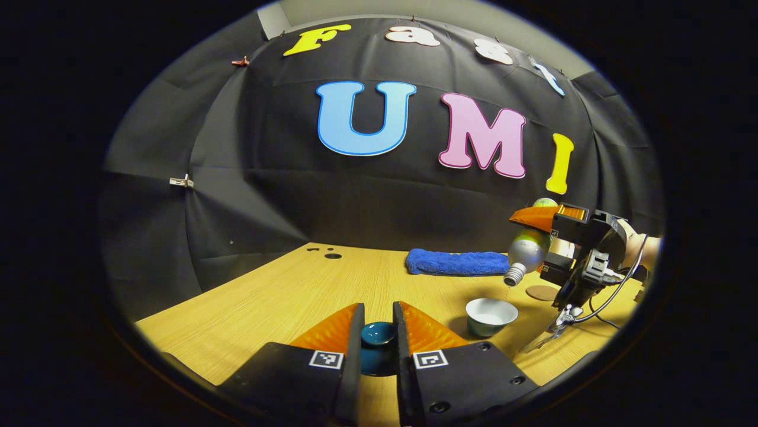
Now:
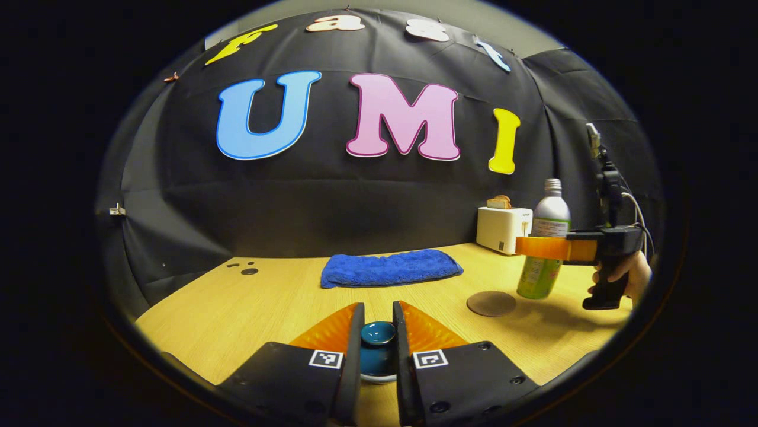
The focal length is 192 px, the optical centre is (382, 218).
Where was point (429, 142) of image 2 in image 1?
[502, 160]
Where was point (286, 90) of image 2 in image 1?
[386, 98]
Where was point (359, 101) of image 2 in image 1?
[450, 119]
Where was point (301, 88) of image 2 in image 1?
[400, 98]
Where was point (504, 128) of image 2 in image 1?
[561, 152]
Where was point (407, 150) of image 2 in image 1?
[485, 165]
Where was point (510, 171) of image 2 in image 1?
[563, 191]
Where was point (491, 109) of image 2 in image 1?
[551, 134]
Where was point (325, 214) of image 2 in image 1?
[413, 213]
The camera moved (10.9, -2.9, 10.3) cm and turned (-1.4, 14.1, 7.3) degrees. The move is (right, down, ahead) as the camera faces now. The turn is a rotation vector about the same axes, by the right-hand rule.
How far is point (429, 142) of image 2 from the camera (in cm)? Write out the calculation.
Match in image 1: (502, 160)
Lens distortion: too large to triangulate
Depth ≈ 56.1 cm
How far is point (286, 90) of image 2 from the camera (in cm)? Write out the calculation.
Match in image 1: (386, 98)
Lens distortion: too large to triangulate
Depth ≈ 38.4 cm
